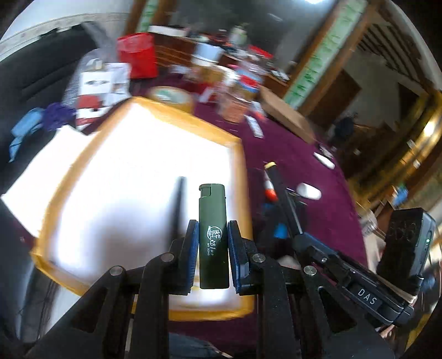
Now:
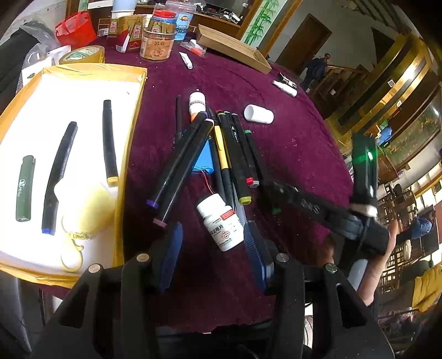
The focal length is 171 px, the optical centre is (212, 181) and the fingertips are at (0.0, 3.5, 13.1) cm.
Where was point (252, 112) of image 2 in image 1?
[305, 189]
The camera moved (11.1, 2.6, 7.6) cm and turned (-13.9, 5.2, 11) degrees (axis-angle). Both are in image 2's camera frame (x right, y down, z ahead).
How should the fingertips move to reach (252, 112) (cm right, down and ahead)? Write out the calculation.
Same point in image 1: (305, 189)
Lens distortion: too large to triangulate
Depth by eye ≈ 29.8 cm
Right of the camera ≈ 7.4 cm
Down from the camera ≈ -13.0 cm
Offset = (right, down, depth) - fingertips = (7.4, -13.0, 29.8) - (0.0, 3.5, 13.1) = (7.4, -16.5, 16.7) cm
Is that point where the fingertips would close? no
